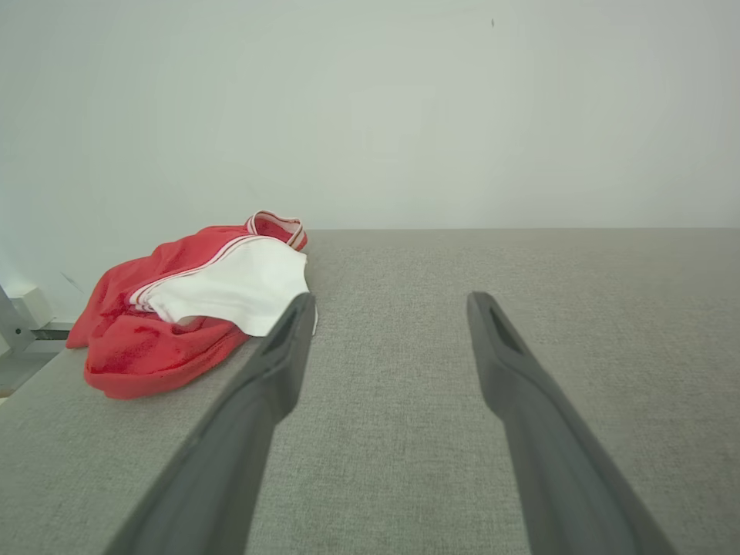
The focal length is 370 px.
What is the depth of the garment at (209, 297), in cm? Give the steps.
Physical span ≈ 16.7 cm
Edge pixels: (88, 354), (303, 254)
Apparent span = √((303 − 88)² + (354 − 254)²) = 237 px
Depth = focal length × physical span / apparent span = 370 × 16.7 / 237 = 26.1 cm
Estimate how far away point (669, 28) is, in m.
0.49
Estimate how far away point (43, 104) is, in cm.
59.6
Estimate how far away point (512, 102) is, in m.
0.55
